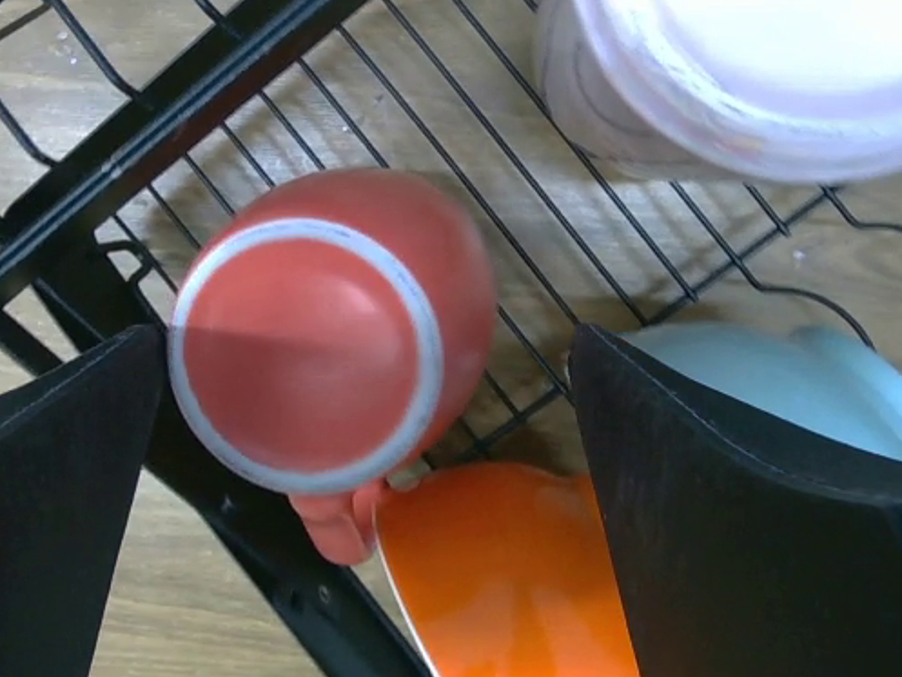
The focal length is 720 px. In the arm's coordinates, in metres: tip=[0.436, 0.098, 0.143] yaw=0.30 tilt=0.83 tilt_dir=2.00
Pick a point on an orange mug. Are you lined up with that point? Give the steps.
Orange mug: at (336, 313)
Where the gripper would land if lowered vertically: (362, 343)
Offset right in the image ~ -0.004 m
Offset up in the image ~ 0.008 m
Image right, in the arm's axes = (cos(yaw), sin(yaw)) = (cos(0.30), sin(0.30)) = (0.955, 0.296)
Image up, in the arm's axes = (-sin(yaw), cos(yaw)) = (-0.296, 0.955)
Move = offset right * image right + offset up * image up = -0.004 * (0.955, 0.296) + 0.008 * (-0.296, 0.955) = (-0.006, 0.006) m
Goal = tip + move = (0.436, 0.098) + (-0.006, 0.006) = (0.430, 0.104) m
Length of the move = sqrt((-0.006)**2 + 0.006**2) = 0.008 m
Lined up (within 0.02 m)? 0.008 < 0.02, so yes
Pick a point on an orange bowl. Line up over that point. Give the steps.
Orange bowl: at (492, 552)
Where the gripper would land if lowered vertically: (362, 343)
Offset right in the image ~ 0.026 m
Offset up in the image ~ -0.058 m
Image right, in the arm's axes = (cos(yaw), sin(yaw)) = (cos(0.30), sin(0.30)) = (0.955, 0.296)
Image up, in the arm's axes = (-sin(yaw), cos(yaw)) = (-0.296, 0.955)
Move = offset right * image right + offset up * image up = 0.026 * (0.955, 0.296) + (-0.058) * (-0.296, 0.955) = (0.042, -0.048) m
Goal = tip + move = (0.436, 0.098) + (0.042, -0.048) = (0.478, 0.050) m
Length of the move = sqrt(0.042**2 + (-0.048)**2) = 0.064 m
Already lined up (within 0.02 m)? 0.064 >= 0.02, so no
